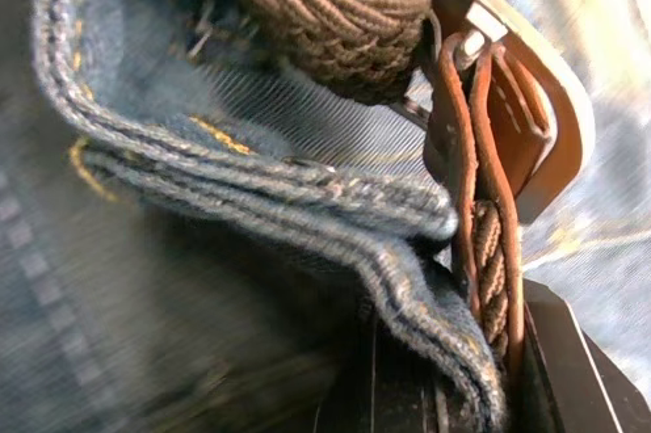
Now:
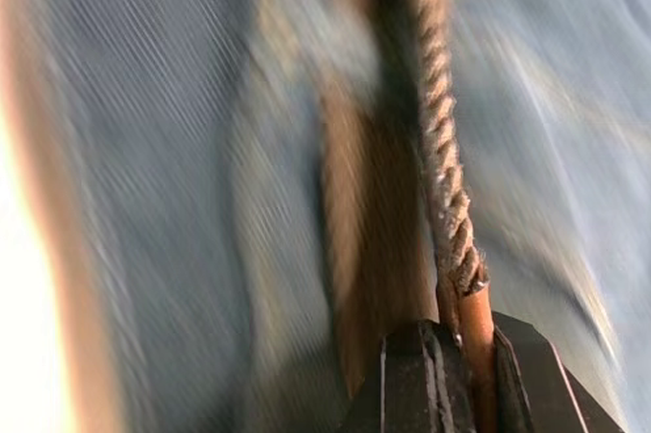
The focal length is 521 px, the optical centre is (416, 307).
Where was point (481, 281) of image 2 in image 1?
moved
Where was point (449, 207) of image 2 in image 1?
moved
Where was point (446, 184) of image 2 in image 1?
moved
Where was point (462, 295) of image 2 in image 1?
moved
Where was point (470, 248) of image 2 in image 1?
moved
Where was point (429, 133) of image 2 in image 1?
moved
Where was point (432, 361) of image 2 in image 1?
moved
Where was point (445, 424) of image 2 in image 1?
on the gripper
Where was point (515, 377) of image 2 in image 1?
on the gripper
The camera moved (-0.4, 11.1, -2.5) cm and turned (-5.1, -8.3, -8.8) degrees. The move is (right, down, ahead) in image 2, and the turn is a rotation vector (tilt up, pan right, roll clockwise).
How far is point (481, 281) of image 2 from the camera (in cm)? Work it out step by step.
Same point in image 1: it moved, so can't triangulate
Depth by eye: about 7.8 cm
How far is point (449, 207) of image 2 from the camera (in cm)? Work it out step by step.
Same point in image 1: it moved, so can't triangulate
Depth by eye: about 8.3 cm
